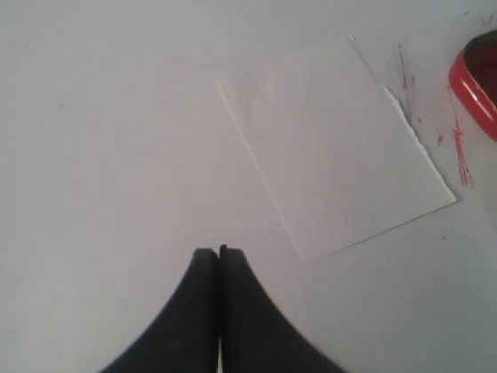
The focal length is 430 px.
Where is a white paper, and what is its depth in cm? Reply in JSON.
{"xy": [348, 175], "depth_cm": 27.7}
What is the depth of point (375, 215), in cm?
26.6
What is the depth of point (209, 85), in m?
0.30
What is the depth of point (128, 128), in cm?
29.0
